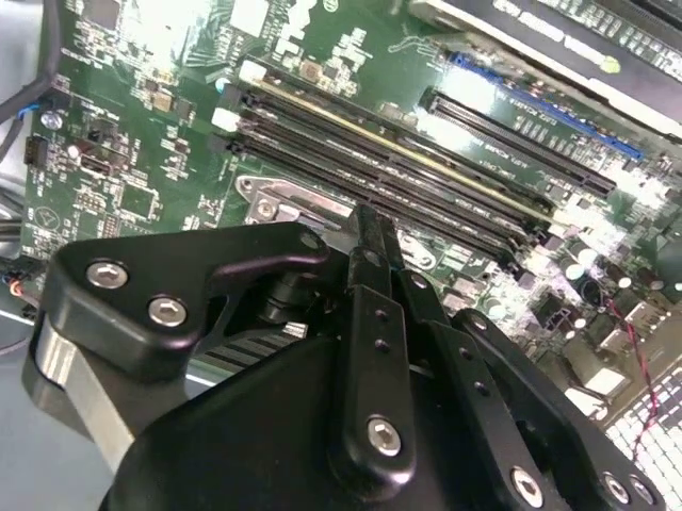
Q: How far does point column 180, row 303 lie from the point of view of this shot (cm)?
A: 7.3 centimeters
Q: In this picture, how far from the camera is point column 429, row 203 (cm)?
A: 19.6 centimeters
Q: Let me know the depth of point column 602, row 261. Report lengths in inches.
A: 8.3 inches
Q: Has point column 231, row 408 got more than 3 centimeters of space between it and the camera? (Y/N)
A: Y
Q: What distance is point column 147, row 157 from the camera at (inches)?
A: 7.6 inches
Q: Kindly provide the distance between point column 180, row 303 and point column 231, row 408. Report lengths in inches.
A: 0.8 inches
